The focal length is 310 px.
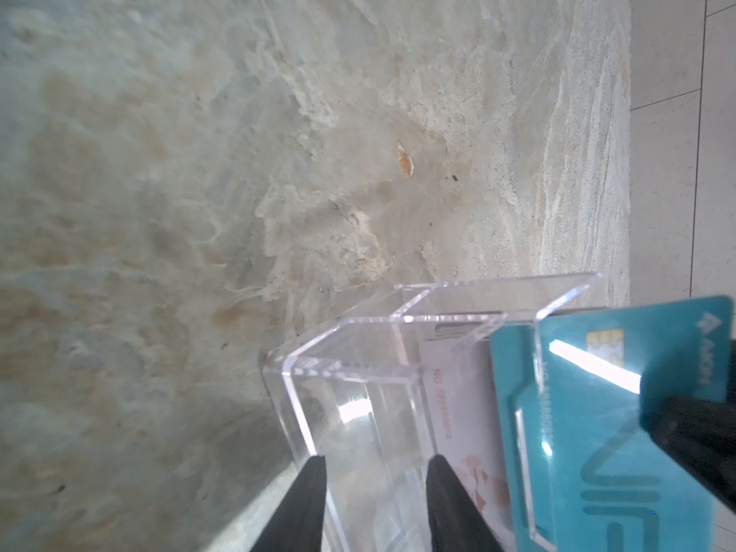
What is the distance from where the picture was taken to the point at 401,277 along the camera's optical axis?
123mm

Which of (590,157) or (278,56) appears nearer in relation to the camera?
(278,56)

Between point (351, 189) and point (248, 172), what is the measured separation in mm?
34

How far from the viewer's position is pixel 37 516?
0.06m

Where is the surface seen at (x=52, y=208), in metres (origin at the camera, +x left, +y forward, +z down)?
(0.062, 0.063, -0.013)

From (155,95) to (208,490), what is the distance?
9.1 centimetres

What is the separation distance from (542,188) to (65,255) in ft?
0.73

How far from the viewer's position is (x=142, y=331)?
7.2cm

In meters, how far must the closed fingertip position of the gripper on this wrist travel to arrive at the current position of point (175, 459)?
0.05

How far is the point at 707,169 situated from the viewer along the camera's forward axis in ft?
1.18

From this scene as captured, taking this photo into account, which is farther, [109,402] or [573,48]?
[573,48]

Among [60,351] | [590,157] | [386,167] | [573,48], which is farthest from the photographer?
[590,157]

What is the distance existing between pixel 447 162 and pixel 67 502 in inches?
6.08

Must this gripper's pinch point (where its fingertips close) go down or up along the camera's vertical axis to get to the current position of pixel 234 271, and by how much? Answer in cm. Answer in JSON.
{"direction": "up", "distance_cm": 5.6}

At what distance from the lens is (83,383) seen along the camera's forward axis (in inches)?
2.59

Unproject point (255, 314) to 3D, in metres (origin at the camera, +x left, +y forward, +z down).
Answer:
(0.032, 0.087, 0.010)

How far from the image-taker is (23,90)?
6.1 centimetres

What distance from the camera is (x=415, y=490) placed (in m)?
0.12

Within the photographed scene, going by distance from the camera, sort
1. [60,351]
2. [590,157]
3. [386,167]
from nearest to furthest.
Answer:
[60,351] → [386,167] → [590,157]

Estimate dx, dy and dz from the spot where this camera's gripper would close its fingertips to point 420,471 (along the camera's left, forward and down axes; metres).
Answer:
(-0.019, 0.032, 0.022)

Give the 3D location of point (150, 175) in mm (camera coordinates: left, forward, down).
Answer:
(50, 73, -21)

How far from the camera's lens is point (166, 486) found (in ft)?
0.24

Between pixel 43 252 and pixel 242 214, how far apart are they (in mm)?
39

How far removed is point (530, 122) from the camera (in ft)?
0.60

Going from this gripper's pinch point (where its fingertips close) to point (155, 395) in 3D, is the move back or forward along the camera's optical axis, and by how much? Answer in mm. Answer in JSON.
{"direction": "back", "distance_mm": 20}

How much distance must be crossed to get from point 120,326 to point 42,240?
0.067 ft

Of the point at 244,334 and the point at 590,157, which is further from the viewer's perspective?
the point at 590,157
